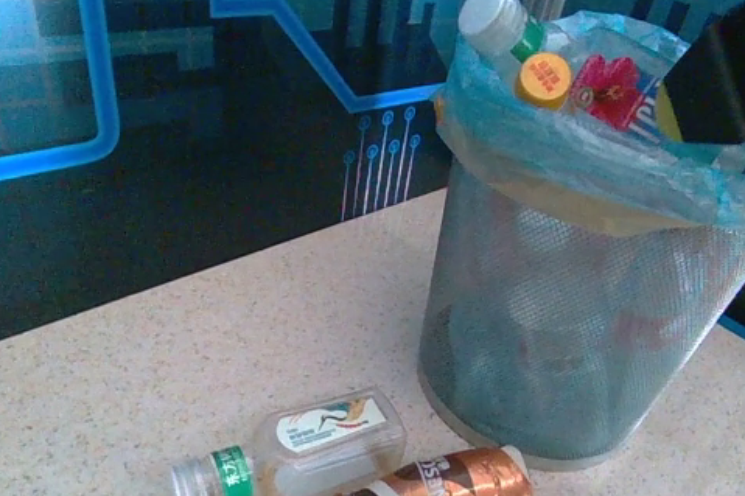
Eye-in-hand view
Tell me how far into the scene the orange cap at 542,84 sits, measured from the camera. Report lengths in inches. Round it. Looks like 13 inches.
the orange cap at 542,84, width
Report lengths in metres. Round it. Approximately 0.03 metres.
